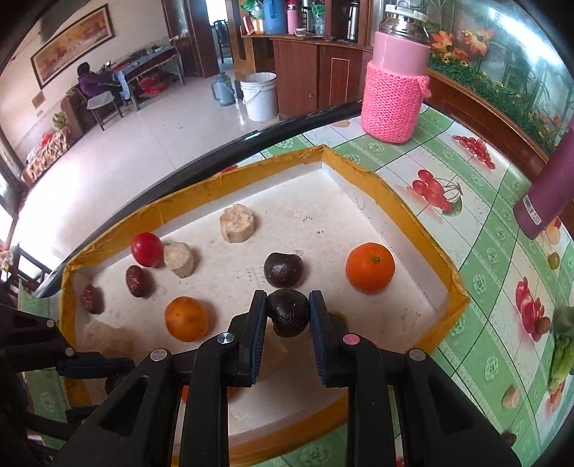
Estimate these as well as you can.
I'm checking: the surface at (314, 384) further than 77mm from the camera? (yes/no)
Yes

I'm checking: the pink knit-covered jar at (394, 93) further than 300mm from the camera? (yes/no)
No

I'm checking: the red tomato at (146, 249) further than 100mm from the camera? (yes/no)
Yes

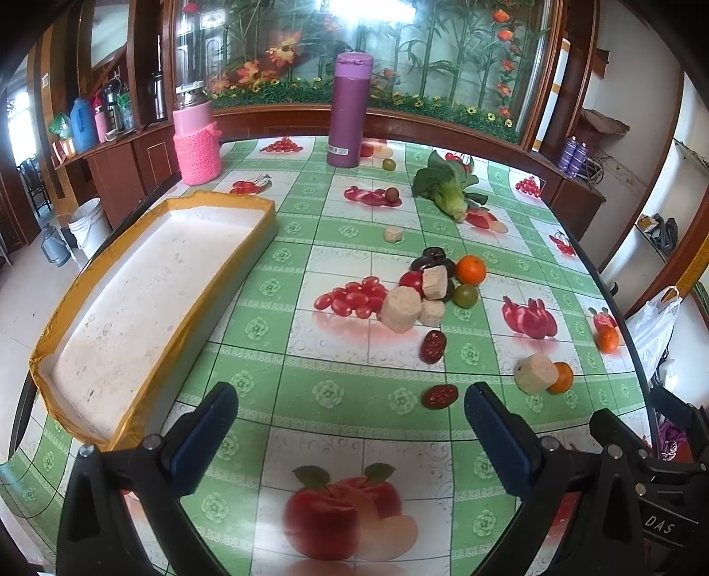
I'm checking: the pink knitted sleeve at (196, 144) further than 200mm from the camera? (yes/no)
Yes

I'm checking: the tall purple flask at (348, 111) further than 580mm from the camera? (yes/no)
No

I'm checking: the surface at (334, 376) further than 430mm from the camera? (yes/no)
No

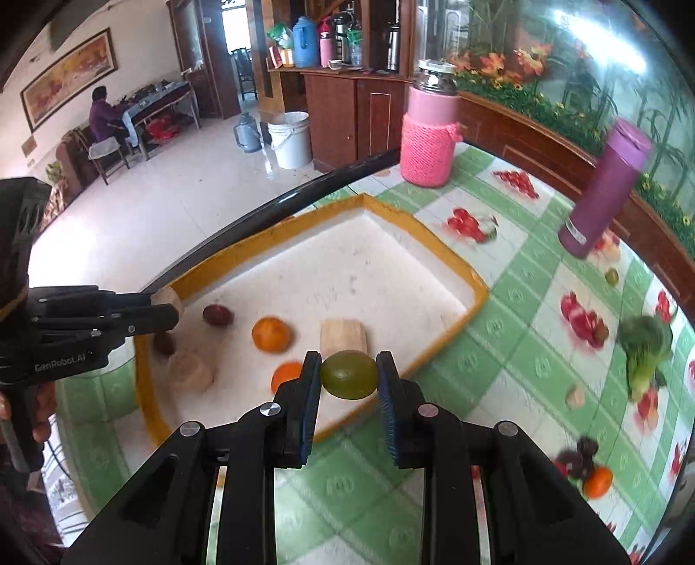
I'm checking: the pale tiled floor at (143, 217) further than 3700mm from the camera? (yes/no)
No

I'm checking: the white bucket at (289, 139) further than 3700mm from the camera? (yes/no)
No

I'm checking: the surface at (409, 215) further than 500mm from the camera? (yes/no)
No

